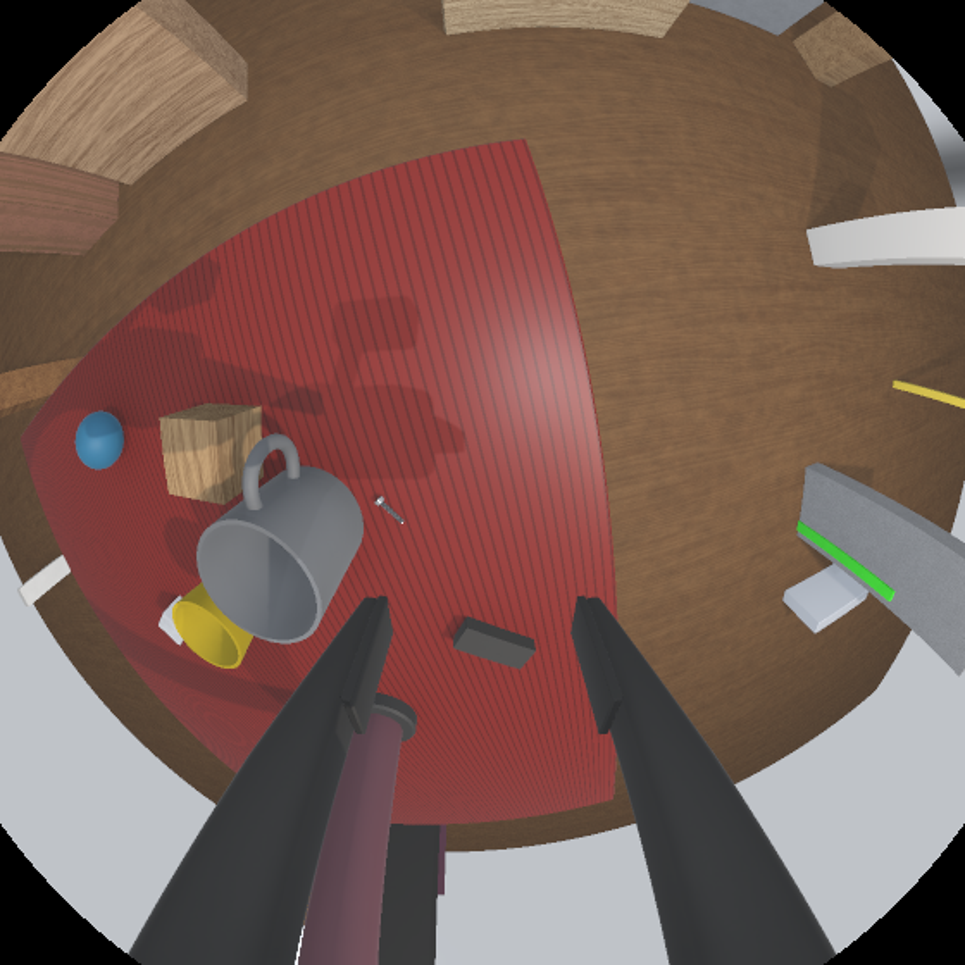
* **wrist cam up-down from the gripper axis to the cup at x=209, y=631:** 4.8 inches down
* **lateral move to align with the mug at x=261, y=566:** 6.9 inches to the left
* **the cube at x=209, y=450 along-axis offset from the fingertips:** 4.5 inches
